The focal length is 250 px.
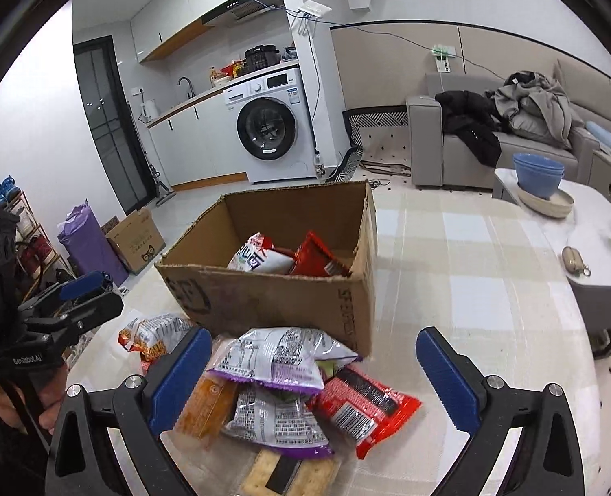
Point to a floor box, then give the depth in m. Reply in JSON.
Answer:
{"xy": [138, 239], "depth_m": 1.407}

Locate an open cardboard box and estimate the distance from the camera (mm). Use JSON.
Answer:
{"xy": [270, 296], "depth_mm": 181}

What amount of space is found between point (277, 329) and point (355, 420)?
92mm

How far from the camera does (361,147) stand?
216.2 centimetres

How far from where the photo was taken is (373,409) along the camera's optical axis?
15.3cm

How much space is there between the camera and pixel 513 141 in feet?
3.350

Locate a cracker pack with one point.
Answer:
(290, 479)

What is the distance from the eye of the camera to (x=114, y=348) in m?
0.279

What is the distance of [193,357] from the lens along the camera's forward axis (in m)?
0.084

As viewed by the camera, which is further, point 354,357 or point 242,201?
point 242,201

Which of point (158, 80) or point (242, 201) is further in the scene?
point (158, 80)

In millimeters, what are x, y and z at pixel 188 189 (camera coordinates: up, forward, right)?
(716, 2723, -1411)

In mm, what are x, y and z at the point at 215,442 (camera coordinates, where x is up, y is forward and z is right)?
(-176, 165, -85)

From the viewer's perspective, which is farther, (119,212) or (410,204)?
(119,212)

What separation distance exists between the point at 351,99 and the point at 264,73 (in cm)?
82.7

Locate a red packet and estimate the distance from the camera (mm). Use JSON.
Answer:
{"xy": [364, 405], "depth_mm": 157}

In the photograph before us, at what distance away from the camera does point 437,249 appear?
1.029ft

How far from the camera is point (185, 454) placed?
0.497ft

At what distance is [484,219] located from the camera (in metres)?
0.342

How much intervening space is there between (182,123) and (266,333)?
2.682 metres

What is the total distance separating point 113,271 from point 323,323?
1661 millimetres
